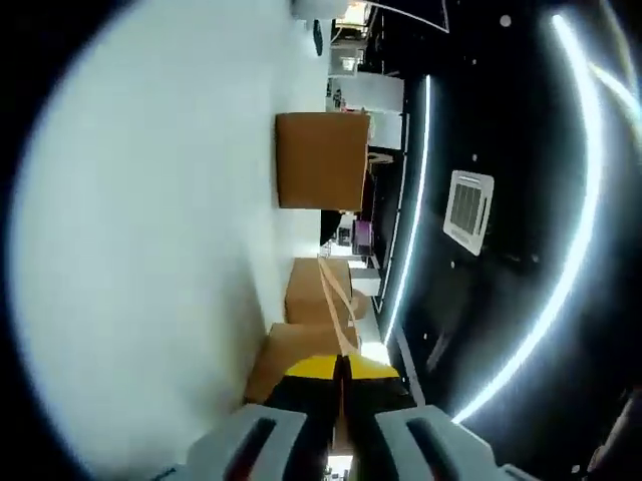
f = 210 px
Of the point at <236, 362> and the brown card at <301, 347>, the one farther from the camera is the brown card at <301, 347>.
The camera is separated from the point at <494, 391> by 1392 mm.
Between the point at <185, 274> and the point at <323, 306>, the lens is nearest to the point at <185, 274>.
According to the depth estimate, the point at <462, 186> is 2227 mm from the camera.
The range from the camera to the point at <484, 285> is 2121 mm.
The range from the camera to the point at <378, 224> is 6097 mm.
